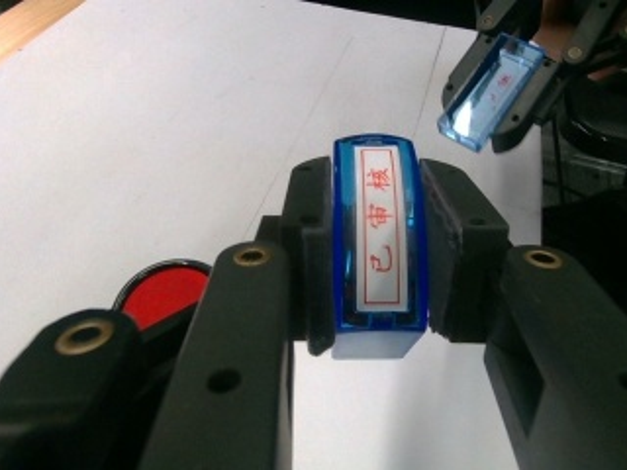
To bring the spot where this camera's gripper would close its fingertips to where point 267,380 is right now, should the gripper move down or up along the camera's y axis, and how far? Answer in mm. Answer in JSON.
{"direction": "down", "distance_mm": 23}

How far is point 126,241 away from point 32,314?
67 millimetres

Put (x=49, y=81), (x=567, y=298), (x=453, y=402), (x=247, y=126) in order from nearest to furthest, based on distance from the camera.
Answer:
(x=567, y=298) < (x=453, y=402) < (x=247, y=126) < (x=49, y=81)

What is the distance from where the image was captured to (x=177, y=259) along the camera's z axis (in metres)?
0.269

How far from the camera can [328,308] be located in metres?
0.087

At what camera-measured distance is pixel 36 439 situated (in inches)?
1.80

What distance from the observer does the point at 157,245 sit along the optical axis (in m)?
0.292

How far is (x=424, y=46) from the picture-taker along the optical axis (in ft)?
1.438

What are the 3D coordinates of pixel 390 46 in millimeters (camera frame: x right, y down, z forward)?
(81, -198, 438)

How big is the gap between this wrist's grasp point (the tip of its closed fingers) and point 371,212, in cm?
2.4

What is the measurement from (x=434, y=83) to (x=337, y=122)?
11.2 centimetres

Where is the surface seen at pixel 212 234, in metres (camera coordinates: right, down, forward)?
(-0.068, -0.001, 0.297)

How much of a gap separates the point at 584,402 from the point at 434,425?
0.193 m

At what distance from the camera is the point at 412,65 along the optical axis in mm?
418

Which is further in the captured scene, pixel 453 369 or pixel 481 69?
pixel 453 369

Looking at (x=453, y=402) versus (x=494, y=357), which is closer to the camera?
(x=494, y=357)

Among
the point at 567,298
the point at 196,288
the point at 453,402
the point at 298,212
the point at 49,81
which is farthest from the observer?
the point at 49,81

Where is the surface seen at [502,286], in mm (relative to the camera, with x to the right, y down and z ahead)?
(35, 10, 77)

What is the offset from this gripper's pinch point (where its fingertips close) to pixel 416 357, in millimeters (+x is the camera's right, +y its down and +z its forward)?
(47, 76, 136)

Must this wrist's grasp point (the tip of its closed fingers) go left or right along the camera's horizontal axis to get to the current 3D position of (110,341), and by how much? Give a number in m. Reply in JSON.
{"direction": "left", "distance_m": 0.041}

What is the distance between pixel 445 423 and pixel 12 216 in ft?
1.027

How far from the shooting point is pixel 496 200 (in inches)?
12.35

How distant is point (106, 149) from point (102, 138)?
0.051ft

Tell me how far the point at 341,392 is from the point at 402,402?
0.034 meters

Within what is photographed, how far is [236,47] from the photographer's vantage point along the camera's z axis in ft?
1.429

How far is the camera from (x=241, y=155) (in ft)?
1.124

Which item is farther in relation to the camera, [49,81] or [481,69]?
[49,81]
